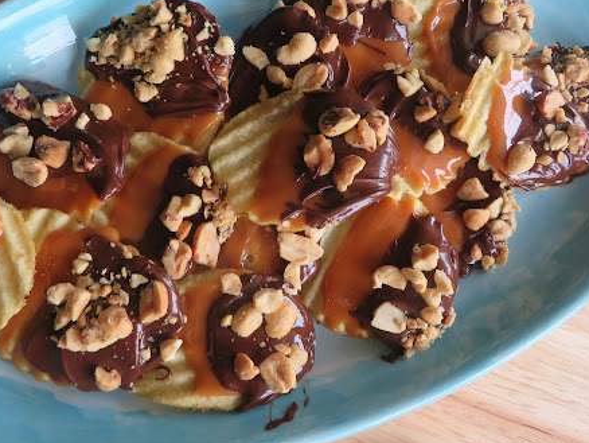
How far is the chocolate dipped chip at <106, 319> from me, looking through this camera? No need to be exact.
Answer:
0.26 metres
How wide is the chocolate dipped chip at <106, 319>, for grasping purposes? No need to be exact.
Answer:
0.04 metres
